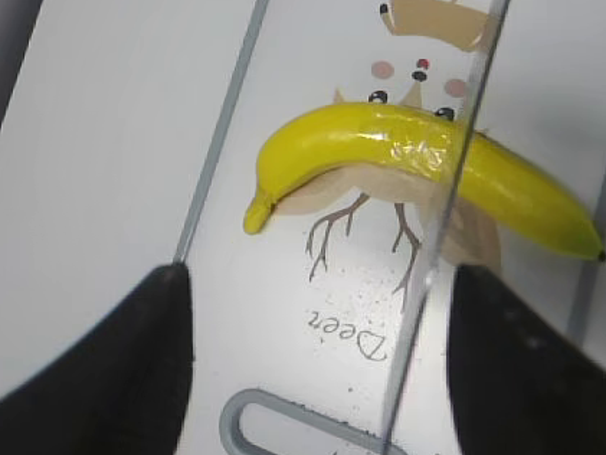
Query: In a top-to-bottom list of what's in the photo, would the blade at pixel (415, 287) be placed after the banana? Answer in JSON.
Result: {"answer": "yes"}
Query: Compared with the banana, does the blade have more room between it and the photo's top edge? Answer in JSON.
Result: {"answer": "yes"}
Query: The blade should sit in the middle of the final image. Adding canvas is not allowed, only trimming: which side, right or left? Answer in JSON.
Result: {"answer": "left"}
